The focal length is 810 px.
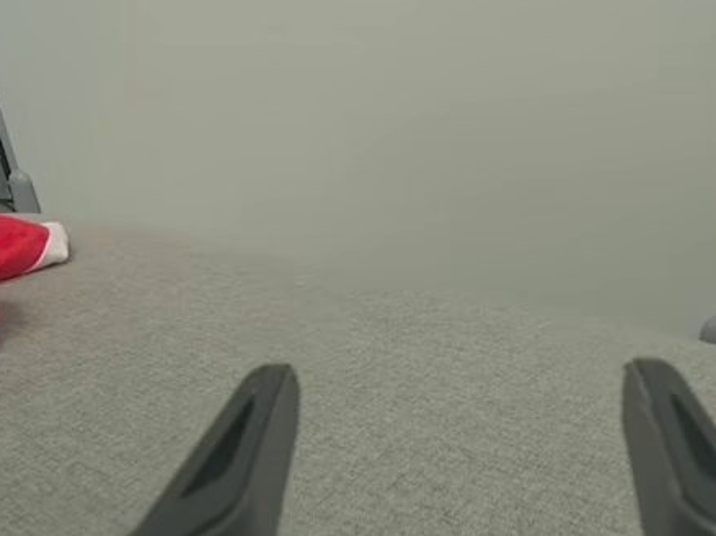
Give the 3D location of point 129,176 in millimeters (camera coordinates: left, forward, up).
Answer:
(269, 1006, 108)

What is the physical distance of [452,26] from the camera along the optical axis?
626 mm

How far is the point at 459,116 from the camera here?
25.62 inches

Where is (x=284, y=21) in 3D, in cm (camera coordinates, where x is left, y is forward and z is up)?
(6.3, 74.4, 21.9)

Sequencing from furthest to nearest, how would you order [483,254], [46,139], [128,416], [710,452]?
[46,139] > [483,254] > [128,416] > [710,452]

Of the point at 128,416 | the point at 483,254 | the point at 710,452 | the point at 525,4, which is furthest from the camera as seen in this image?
the point at 483,254

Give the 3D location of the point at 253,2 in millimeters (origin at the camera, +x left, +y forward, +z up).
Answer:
(92, 760, 240)

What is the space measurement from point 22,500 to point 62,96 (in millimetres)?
886

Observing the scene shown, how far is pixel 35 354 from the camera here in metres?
0.322

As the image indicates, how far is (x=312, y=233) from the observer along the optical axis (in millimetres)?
827

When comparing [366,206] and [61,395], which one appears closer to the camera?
[61,395]

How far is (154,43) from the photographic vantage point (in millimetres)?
879

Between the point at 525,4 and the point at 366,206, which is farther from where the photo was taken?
the point at 366,206

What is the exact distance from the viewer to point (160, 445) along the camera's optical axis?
247 millimetres

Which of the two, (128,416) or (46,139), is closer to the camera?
(128,416)

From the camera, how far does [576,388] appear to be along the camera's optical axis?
10.16 inches

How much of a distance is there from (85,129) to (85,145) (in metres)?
0.024

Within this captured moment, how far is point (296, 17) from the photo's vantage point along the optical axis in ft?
2.402

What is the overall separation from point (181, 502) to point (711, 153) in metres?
0.522

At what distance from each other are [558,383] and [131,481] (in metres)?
0.136

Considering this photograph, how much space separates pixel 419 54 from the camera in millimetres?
656

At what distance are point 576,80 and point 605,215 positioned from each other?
0.334 feet

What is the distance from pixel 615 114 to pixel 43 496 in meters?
0.461
